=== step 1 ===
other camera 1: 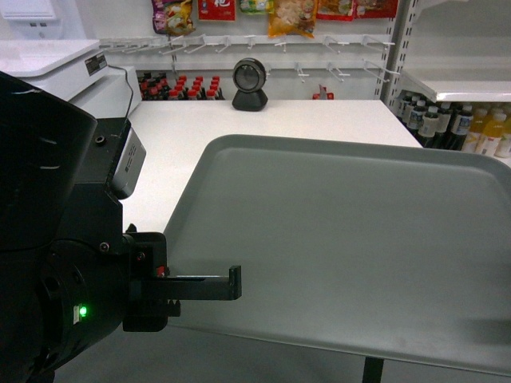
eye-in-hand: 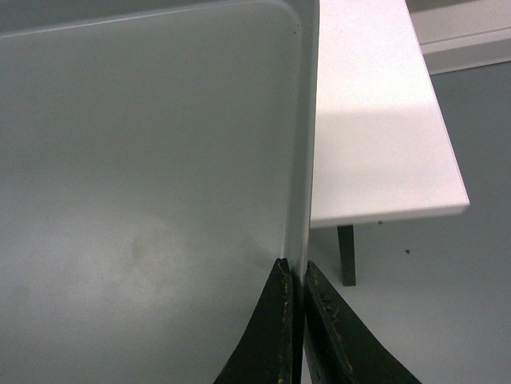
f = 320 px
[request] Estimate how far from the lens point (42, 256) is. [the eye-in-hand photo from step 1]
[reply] about 12.3 cm
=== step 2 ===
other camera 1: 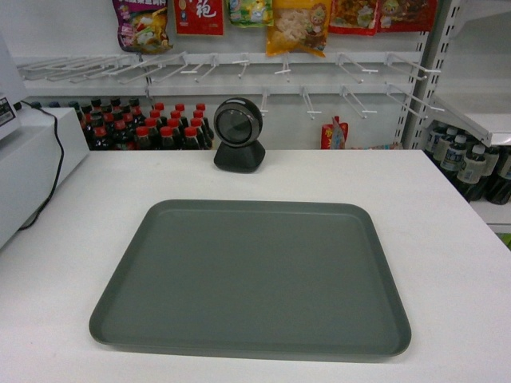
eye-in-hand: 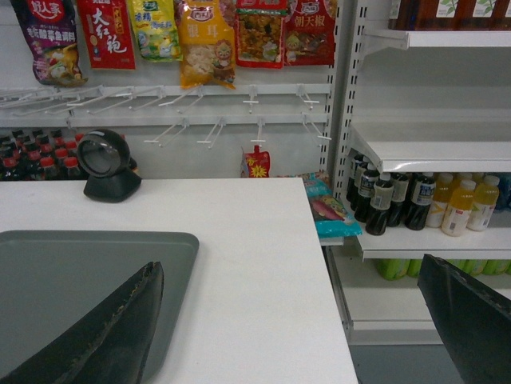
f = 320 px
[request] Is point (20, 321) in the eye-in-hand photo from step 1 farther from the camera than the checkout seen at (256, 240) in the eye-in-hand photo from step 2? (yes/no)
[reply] no
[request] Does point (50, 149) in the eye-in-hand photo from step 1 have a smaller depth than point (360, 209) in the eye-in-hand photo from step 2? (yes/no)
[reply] yes
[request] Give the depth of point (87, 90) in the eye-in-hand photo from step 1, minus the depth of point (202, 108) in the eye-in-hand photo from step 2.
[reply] -88.8 cm
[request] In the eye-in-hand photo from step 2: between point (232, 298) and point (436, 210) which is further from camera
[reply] point (436, 210)
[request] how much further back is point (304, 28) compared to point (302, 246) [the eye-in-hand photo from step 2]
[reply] about 39.4 cm
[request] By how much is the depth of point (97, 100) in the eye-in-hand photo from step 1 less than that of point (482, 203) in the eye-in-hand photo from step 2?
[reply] 81.5 cm
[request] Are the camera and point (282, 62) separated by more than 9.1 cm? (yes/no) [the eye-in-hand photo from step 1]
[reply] yes
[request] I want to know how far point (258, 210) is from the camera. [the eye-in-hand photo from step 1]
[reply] about 11.4 cm
